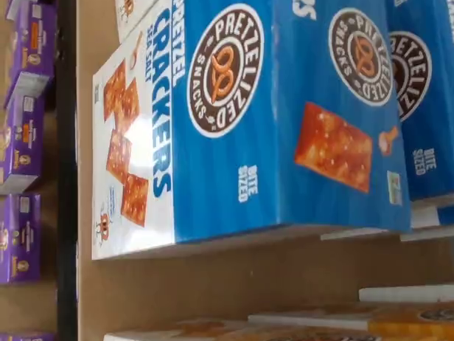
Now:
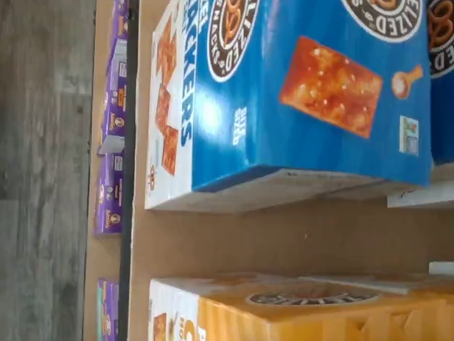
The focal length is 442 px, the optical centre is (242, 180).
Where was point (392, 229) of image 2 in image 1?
[325, 260]
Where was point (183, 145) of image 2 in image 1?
[157, 196]
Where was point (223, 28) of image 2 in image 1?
[209, 85]
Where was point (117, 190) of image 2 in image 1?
[24, 234]
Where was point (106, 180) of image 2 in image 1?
[11, 223]
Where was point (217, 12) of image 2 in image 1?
[198, 68]
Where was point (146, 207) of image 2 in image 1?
[94, 257]
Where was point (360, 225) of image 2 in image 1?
[298, 259]
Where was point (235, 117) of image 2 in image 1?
[239, 174]
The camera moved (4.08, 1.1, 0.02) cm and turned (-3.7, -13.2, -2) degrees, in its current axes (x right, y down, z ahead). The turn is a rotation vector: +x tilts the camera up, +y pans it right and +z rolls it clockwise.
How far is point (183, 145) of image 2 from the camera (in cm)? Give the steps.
Same point in image 1: (157, 196)
Lens distortion: small
Without the rotation = (157, 196) rotated by (3.7, 13.2, 2) degrees = (260, 166)
Disparity in x = 260 − 183 = 77 px
Pixels from centre = 260 − 242 = 18 px
Depth = (focal length × move right − pixels from centre × move ahead) ÷ disparity = (442 × 4.08 − 18 × 0.02) ÷ 77 = (1803.36 − 0.36) ÷ 77 = 1803 ÷ 77 = 23.4 cm
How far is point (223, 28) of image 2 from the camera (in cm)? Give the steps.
Same point in image 1: (209, 85)
Lens distortion: small
Without the rotation = (209, 85) rotated by (3.7, 13.2, 2) degrees = (316, 54)
Disparity in x = 316 − 223 = 93 px
Pixels from centre = 316 − 242 = 74 px
Depth = (focal length × move right − pixels from centre × move ahead) ÷ disparity = (442 × 4.08 − 74 × 0.02) ÷ 93 = (1803.36 − 1.48) ÷ 93 = 1801.88 ÷ 93 = 19.4 cm
